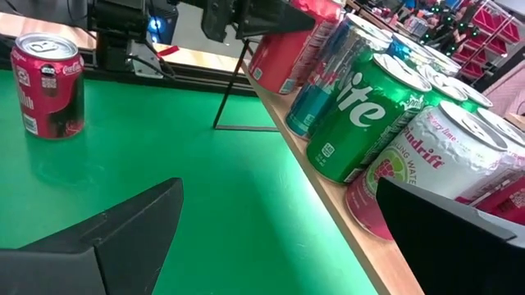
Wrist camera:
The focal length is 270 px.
is the green can @ (378, 105) too wide for a gripper opening of 0.1 metres? -> No.
For the green can @ (378, 105) to end up at the red Coca-Cola can @ (46, 58), does it shift right or left? -> Left.
Keeping the camera still, which direction would the blue can @ (358, 40) have to move to be centred left-to-right in the image? Answer left or right. -> Left.
To get the green can @ (378, 105) to the red Coca-Cola can @ (46, 58), which way does it have to go in the frame: down or up? -> Up.
For the red Coca-Cola can @ (46, 58) to end up at the red cola can @ (285, 56), does it shift right or left? -> Right.
In the image, does the red cola can @ (285, 56) appear up or down from the green can @ (378, 105)? -> Up.
